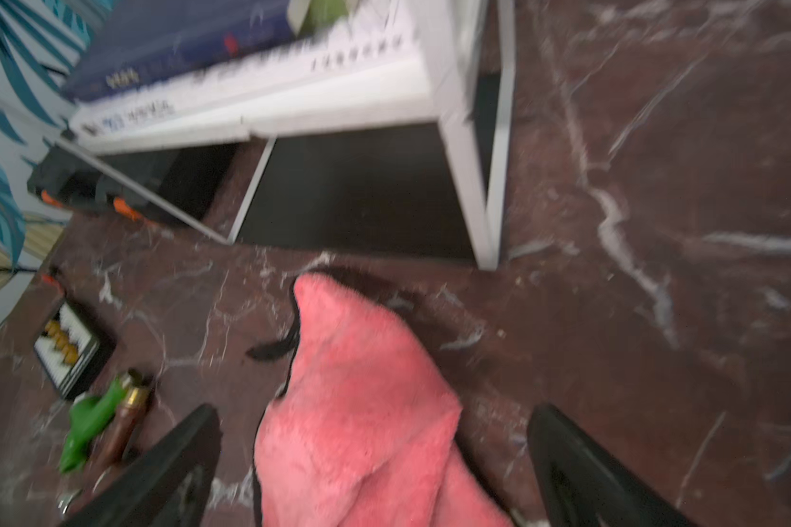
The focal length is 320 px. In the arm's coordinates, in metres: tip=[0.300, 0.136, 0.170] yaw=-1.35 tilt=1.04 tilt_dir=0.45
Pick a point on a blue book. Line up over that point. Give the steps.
Blue book: at (203, 9)
Going straight down, the gripper lands at: (449, 431)
Offset right in the image ≈ -0.070 m
Offset up in the image ≈ 0.165 m
Image right, in the arm's axes = (cos(yaw), sin(yaw)) = (cos(-1.35), sin(-1.35)) = (0.219, -0.976)
Image up, in the arm's axes = (-sin(yaw), cos(yaw)) = (0.976, 0.219)
Move = offset right × image right + offset up × image up = -0.070 × (0.219, -0.976) + 0.165 × (0.976, 0.219) = (0.146, 0.104) m
Goal = tip + move = (0.300, 0.136) + (0.146, 0.104) = (0.446, 0.240) m
Distance to move = √(0.146² + 0.104²) = 0.179 m
Lined up before the move (within 0.02 m)? 0.179 ≥ 0.02, so no
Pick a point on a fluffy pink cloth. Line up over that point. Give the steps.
Fluffy pink cloth: at (359, 460)
Going straight down, the gripper lands at: (449, 431)
Offset right in the image ≈ -0.048 m
Offset up in the image ≈ -0.014 m
Image right, in the arm's axes = (cos(yaw), sin(yaw)) = (cos(-1.35), sin(-1.35)) = (0.219, -0.976)
Image up, in the arm's axes = (-sin(yaw), cos(yaw)) = (0.976, 0.219)
Move = offset right × image right + offset up × image up = -0.048 × (0.219, -0.976) + (-0.014) × (0.976, 0.219) = (-0.024, 0.044) m
Goal = tip + move = (0.300, 0.136) + (-0.024, 0.044) = (0.276, 0.180) m
Distance to move = √((-0.024)² + 0.044²) = 0.050 m
Lined up before the move (within 0.02 m)? 0.050 ≥ 0.02, so no
